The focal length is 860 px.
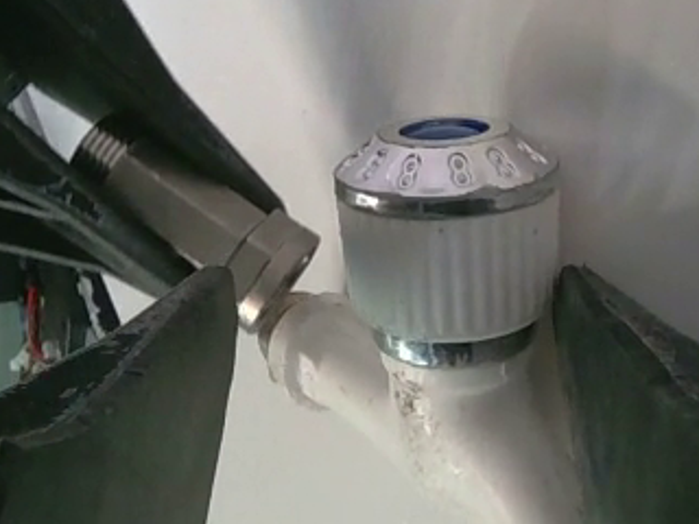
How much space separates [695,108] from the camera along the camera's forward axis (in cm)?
12.5

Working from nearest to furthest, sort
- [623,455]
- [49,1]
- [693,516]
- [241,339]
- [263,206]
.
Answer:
[693,516] → [623,455] → [49,1] → [263,206] → [241,339]

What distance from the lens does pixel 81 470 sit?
0.081 metres

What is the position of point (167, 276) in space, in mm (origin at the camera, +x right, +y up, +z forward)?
(-38, -3, 183)

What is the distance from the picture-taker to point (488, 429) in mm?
145

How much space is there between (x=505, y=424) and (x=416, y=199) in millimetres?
42

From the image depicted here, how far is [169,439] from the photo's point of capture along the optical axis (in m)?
0.110

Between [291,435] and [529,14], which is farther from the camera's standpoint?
[291,435]

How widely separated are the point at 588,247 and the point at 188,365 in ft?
0.236

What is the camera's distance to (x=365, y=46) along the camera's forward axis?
20.2cm

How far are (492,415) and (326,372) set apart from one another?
0.039 m

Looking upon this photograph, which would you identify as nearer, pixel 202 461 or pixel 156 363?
pixel 156 363

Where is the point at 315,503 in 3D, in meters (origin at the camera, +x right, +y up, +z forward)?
(-0.009, -0.069, 0.253)

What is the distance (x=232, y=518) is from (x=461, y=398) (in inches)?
7.46

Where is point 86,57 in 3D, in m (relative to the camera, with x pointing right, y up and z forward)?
(-0.054, 0.042, 0.176)

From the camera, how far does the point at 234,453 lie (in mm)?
303

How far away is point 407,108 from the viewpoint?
19.0cm

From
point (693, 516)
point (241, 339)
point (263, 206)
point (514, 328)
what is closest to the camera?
point (693, 516)

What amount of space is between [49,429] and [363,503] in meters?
0.156

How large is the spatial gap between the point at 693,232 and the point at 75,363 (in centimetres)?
9.1

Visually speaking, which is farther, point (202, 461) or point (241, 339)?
point (241, 339)

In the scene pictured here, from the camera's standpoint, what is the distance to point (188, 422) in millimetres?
120

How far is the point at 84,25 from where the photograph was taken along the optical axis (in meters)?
0.170
